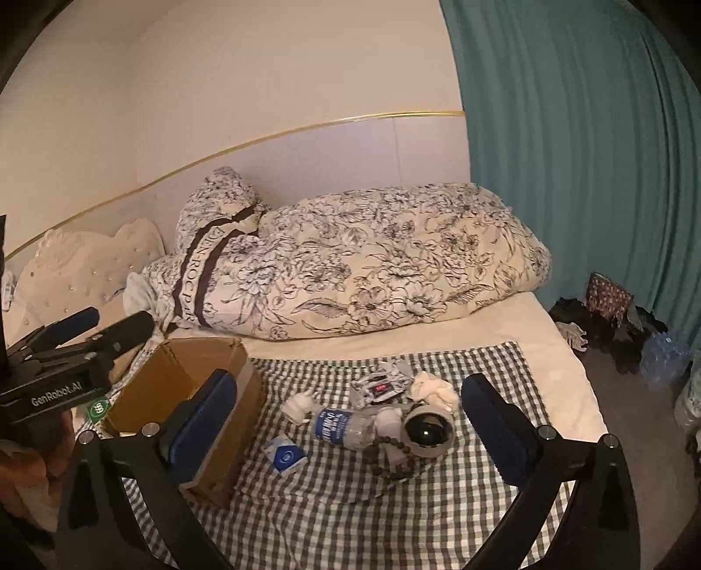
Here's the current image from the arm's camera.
The camera is separated from the spot at pixel (492, 314) by 24 in.
The camera is separated from the spot at pixel (435, 498) by 11 in.
The camera is separated from the spot at pixel (268, 246) by 29 in.
